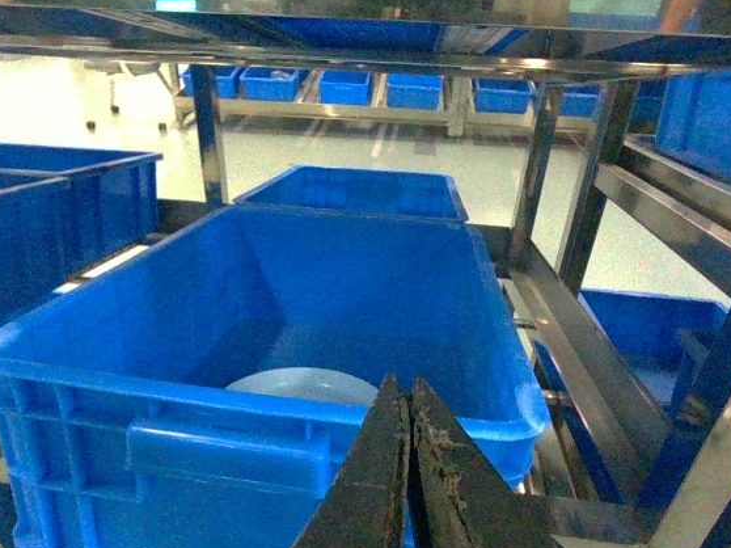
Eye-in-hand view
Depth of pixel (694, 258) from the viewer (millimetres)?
About 637 millimetres.
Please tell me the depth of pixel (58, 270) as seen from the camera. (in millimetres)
About 824 millimetres.
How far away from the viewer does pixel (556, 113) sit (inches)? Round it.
About 36 inches.
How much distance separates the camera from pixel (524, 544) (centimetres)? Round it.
About 6 centimetres.
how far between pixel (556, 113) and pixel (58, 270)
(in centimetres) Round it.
About 88 centimetres.
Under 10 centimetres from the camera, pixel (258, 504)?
No.
